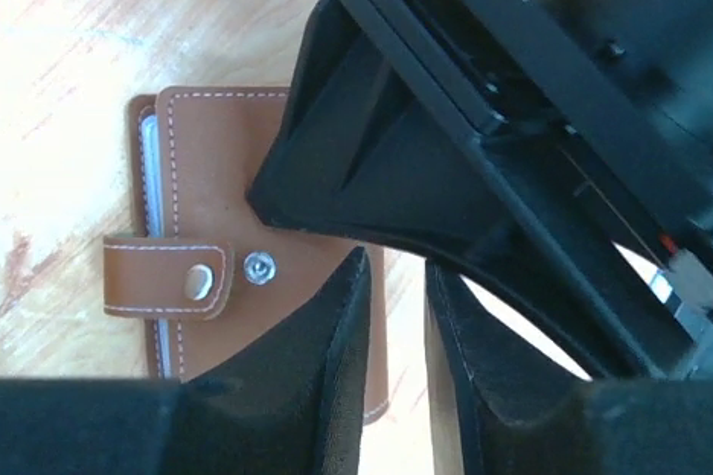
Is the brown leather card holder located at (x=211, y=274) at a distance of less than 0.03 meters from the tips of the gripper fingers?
no
